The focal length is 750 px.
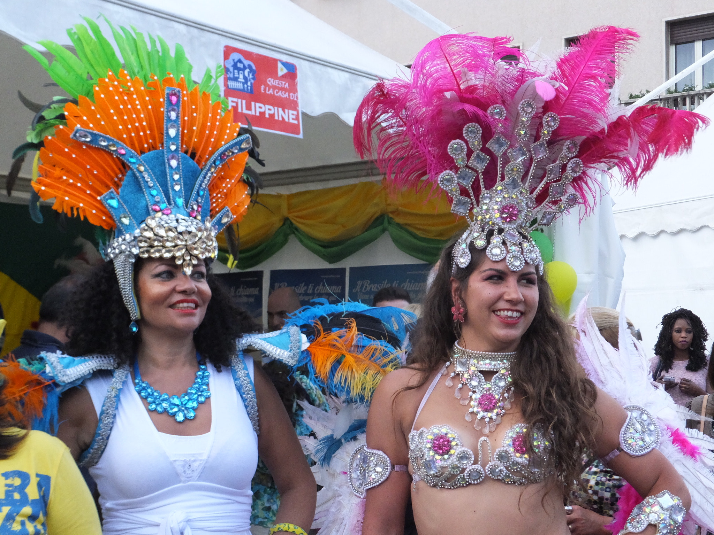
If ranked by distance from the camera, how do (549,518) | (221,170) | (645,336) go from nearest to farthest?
(549,518) < (221,170) < (645,336)

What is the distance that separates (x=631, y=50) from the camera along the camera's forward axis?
2348mm

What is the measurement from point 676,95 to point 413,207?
8740 millimetres

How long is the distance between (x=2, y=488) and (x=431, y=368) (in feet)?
3.99

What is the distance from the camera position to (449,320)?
237 cm

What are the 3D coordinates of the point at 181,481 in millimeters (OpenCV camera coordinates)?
(-493, 602, 2102)

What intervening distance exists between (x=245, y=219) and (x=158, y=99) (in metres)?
3.48

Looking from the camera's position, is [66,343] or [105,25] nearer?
[66,343]

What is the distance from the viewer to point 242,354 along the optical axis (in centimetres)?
240

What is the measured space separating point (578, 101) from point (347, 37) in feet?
9.66

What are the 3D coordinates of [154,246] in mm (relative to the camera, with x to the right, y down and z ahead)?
(-588, -60, 2180)

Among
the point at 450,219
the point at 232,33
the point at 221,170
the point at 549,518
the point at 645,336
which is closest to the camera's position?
the point at 549,518

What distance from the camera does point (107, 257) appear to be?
229 centimetres

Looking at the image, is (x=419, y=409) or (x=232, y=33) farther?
(x=232, y=33)

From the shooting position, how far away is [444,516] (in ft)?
6.68

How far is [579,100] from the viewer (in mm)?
2281

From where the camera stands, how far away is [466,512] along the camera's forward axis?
202 centimetres

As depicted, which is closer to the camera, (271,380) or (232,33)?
(271,380)

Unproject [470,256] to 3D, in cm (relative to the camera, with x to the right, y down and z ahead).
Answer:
(34, -3, 222)

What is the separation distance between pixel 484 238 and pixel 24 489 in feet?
4.52

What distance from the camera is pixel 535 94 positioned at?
225 cm

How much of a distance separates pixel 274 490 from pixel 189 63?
1539mm

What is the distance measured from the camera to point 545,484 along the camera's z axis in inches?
80.7
